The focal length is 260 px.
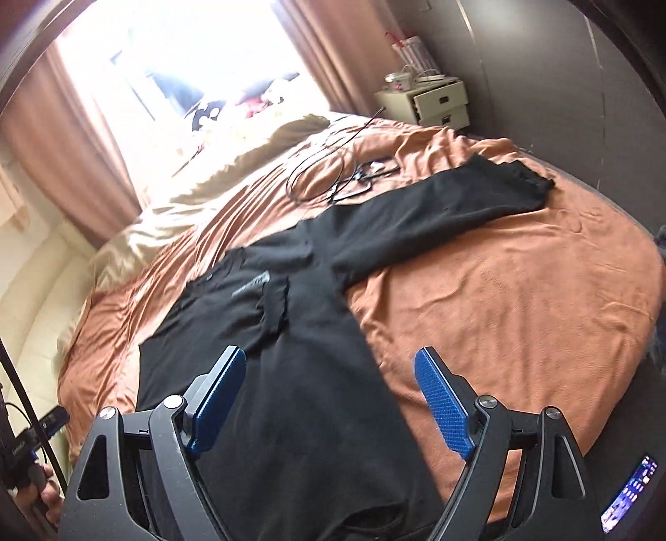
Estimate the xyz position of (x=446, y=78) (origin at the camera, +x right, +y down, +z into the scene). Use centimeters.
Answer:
(71.9, -124.5, 112.8)

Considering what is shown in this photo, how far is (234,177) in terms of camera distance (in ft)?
3.581

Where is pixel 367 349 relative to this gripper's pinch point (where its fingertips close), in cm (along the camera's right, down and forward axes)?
(5.1, 5.6, 21.9)

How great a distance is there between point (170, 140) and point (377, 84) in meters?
1.543

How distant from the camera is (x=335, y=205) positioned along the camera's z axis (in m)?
0.594

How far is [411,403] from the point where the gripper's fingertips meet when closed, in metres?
0.195

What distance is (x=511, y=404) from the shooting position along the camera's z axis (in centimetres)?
20.8

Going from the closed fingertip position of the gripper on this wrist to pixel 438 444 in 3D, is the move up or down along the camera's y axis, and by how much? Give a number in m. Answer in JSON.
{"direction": "down", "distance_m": 0.134}

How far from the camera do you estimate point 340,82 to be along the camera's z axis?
1384 mm

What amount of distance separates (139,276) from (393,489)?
1.264 m

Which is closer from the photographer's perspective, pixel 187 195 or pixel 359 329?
pixel 359 329

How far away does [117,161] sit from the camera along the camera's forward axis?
1080mm

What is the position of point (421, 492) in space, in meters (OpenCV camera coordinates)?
(0.089, 0.206, 0.182)

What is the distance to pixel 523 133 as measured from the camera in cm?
95.4

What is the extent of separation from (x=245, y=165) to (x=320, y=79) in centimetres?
86.9

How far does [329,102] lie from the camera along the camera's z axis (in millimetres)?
1424

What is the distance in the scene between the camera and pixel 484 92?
38.75 inches

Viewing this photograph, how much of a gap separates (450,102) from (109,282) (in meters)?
2.231

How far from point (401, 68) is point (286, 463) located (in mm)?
2109

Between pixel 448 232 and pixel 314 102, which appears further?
pixel 314 102

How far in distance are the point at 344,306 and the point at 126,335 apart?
894mm

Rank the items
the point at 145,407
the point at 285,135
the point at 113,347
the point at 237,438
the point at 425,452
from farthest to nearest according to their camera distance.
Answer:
1. the point at 285,135
2. the point at 113,347
3. the point at 145,407
4. the point at 237,438
5. the point at 425,452

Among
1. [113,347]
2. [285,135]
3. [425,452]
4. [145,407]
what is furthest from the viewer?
[285,135]

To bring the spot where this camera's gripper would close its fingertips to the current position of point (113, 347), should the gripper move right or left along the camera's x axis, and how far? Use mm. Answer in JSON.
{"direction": "left", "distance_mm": 845}

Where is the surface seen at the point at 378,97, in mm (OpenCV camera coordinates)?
(337, -1240, 1440)

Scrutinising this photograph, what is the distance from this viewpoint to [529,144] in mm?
966
